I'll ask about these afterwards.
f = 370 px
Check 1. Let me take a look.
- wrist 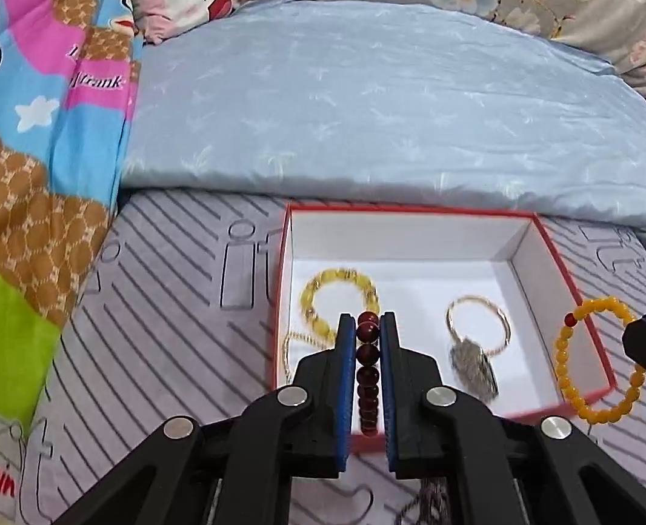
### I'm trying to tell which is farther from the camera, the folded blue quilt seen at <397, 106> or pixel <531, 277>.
the folded blue quilt seen at <397, 106>

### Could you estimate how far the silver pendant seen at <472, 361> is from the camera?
about 10.4 in

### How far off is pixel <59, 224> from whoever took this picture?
about 13.6 in

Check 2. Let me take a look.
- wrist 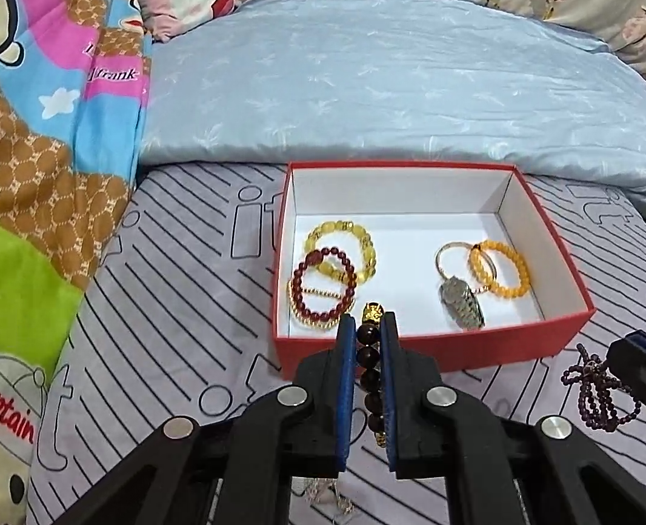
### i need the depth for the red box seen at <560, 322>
about 8.6 in

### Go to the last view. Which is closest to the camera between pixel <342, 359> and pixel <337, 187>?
pixel <342, 359>

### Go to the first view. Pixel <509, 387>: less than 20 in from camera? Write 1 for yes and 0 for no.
1

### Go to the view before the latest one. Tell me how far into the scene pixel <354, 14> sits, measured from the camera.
about 32.3 in

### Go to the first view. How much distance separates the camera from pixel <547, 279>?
about 11.3 in

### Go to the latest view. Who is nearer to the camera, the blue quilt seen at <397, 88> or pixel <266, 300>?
pixel <266, 300>

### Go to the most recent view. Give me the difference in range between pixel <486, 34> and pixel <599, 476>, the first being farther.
about 28.2 in

